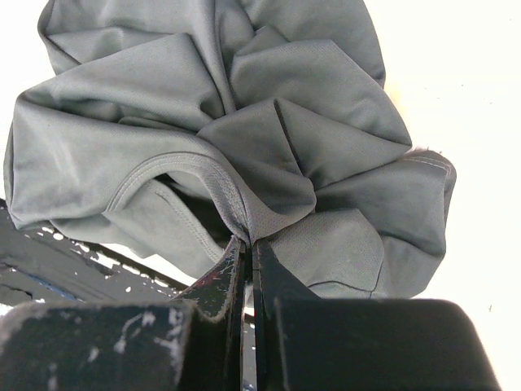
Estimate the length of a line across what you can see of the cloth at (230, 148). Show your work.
True span: about 29.0 cm
Endpoints: (7, 148), (409, 148)
Apparent span = 409 - 7 = 402 px
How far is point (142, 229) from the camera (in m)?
0.224
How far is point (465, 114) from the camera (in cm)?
20.9
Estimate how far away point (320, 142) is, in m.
0.198
